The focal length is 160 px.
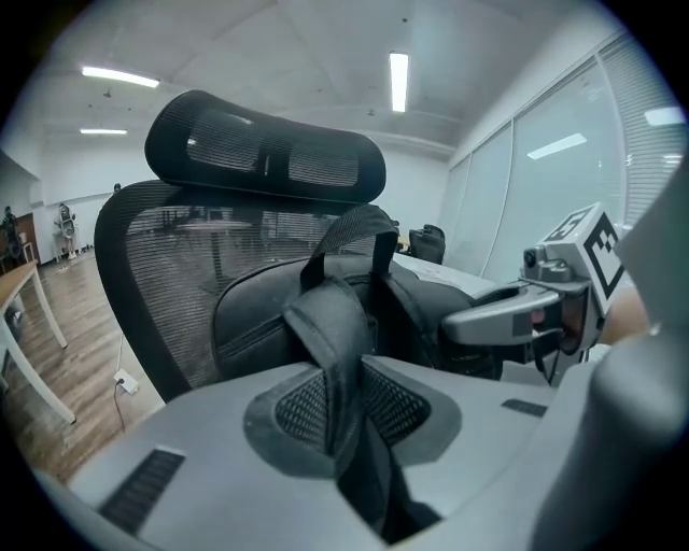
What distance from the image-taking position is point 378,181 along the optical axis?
0.28 m

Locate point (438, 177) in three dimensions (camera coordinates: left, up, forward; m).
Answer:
(-1.913, 2.039, 2.754)

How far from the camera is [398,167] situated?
2.91m

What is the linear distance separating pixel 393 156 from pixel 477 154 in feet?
5.70

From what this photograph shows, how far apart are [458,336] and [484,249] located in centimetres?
180.9

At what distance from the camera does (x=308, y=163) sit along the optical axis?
23.5cm

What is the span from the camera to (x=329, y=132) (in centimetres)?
24.4

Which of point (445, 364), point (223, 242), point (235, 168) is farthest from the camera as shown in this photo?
point (223, 242)

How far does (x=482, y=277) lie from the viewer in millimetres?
1277

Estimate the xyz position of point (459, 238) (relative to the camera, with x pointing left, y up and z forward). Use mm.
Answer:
(-1590, 532, 1968)

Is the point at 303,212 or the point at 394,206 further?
the point at 394,206

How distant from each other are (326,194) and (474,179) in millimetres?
2547

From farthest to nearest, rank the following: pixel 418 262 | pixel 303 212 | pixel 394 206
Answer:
pixel 394 206 > pixel 418 262 > pixel 303 212

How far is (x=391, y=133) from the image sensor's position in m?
2.46

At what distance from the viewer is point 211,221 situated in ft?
0.61

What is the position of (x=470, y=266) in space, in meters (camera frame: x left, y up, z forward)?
(-1.401, 0.112, 1.546)

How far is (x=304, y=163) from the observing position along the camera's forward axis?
23.3cm

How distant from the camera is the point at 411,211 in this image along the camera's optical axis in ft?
10.31

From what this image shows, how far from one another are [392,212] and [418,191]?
0.71 m

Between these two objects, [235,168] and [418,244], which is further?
[418,244]

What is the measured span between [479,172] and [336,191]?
2.45 meters

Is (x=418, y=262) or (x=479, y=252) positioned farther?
(x=479, y=252)

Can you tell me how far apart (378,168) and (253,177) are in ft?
0.70
